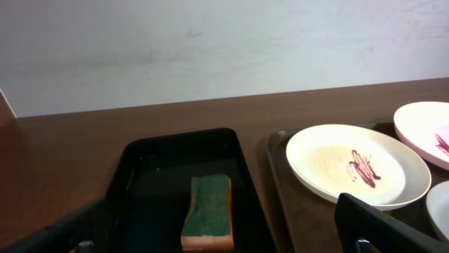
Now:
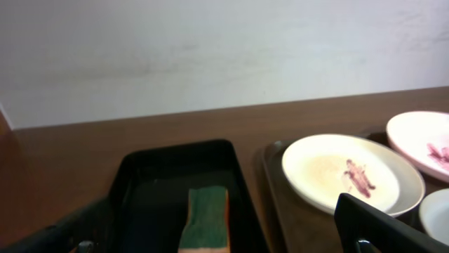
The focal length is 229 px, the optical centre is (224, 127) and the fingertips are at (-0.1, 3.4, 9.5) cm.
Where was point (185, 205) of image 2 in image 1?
[188, 193]
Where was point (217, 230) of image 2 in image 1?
[220, 218]
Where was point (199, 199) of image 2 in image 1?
[202, 188]
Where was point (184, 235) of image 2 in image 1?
[187, 223]
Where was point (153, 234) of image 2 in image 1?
[156, 221]
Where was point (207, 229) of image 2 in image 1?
[210, 217]
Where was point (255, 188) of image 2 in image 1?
[259, 177]
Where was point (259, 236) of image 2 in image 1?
[263, 224]
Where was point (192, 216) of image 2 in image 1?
[195, 204]
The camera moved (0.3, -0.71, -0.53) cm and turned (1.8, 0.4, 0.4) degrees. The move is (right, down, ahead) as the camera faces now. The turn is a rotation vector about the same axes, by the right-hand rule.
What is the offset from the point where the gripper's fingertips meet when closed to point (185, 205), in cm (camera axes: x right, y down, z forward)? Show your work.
In image 1: (188, 193)
Lens distortion: small
Corrected for the turn = (188, 193) rotated by (-1.8, -0.4, -0.4) degrees = (186, 201)
Disparity in y = 201 - 205 = -4 px, too small to triangulate
Depth ≈ 32.9 cm
Right of the camera = (x - centre x) * depth / focal length = (185 - 224) * 32.9 / 229 = -5.6 cm
Down from the camera = (y - centre y) * depth / focal length = (205 - 127) * 32.9 / 229 = 11.2 cm
Offset = (right, down, depth) - fingertips = (-5.6, 11.2, 32.9) - (-0.1, 3.4, 9.5) = (-5.5, 7.8, 23.4) cm
Between the fingers? no
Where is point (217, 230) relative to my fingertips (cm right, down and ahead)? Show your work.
In image 1: (220, 218)
Lens distortion: small
Corrected for the turn = (220, 218) rotated by (-1.8, -0.4, -0.4) degrees = (219, 226)
Disparity in y = 226 - 230 = -4 px, too small to triangulate
Depth ≈ 25.8 cm
Right of the camera = (x - centre x) * depth / focal length = (217 - 224) * 25.8 / 229 = -0.8 cm
Down from the camera = (y - centre y) * depth / focal length = (230 - 127) * 25.8 / 229 = 11.6 cm
Offset = (right, down, depth) - fingertips = (-0.8, 11.6, 25.8) - (-0.1, 3.4, 9.5) = (-0.7, 8.2, 16.3) cm
Between the fingers? no
